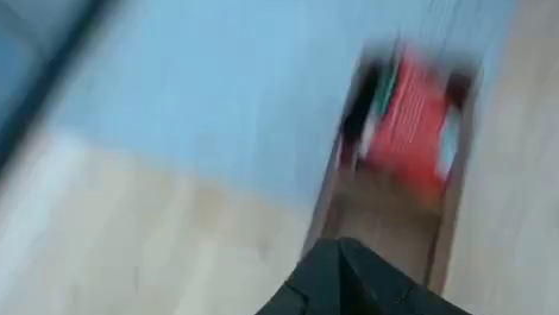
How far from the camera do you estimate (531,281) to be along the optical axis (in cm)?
22.3

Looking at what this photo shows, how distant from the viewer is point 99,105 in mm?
354

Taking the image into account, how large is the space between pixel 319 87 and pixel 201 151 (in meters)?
0.11

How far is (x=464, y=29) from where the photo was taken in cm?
30.2

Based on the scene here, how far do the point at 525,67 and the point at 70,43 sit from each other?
1.296ft

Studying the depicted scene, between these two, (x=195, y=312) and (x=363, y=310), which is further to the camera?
(x=195, y=312)

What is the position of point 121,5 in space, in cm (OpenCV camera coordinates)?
(-15.7, -15.1, 39.9)

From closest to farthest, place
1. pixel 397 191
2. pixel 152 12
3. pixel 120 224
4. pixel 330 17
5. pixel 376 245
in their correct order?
pixel 397 191 → pixel 376 245 → pixel 120 224 → pixel 330 17 → pixel 152 12

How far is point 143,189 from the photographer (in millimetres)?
309

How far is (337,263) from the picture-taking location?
84mm

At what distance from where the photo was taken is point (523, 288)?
0.22m

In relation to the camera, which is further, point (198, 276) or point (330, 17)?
point (330, 17)

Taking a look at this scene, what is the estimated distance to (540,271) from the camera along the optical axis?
224 millimetres

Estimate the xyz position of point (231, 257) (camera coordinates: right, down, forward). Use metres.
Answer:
(-0.034, 0.071, 0.272)

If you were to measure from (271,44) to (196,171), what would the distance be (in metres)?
0.13

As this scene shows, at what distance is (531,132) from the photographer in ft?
0.85

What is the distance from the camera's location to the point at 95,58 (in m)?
0.38

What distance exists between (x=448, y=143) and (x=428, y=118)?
0.071 feet

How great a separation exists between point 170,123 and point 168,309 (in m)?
0.15

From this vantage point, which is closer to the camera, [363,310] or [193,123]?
[363,310]

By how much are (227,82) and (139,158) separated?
0.316 feet

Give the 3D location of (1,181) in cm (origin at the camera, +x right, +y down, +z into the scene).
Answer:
(-24.2, 2.1, 34.4)

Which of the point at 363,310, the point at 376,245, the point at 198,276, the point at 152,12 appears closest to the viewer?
the point at 363,310
